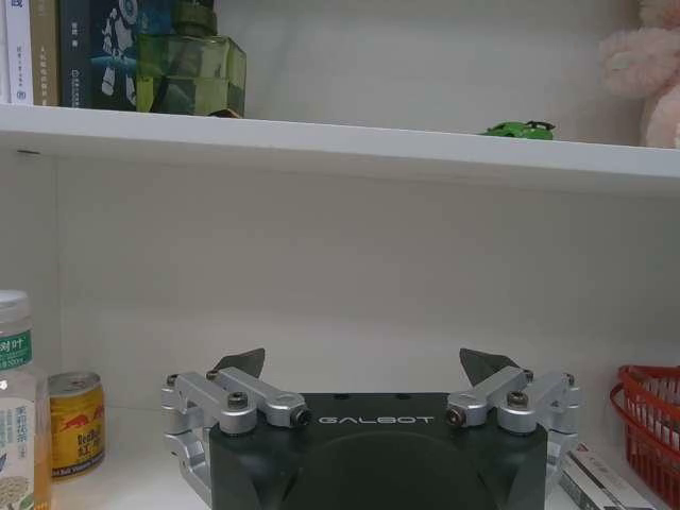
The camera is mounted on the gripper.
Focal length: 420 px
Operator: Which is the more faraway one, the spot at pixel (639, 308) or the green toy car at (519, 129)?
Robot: the spot at pixel (639, 308)
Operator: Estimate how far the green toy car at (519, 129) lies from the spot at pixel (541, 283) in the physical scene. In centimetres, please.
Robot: 26.3 cm
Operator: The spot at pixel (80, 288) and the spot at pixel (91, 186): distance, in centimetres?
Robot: 13.3 cm
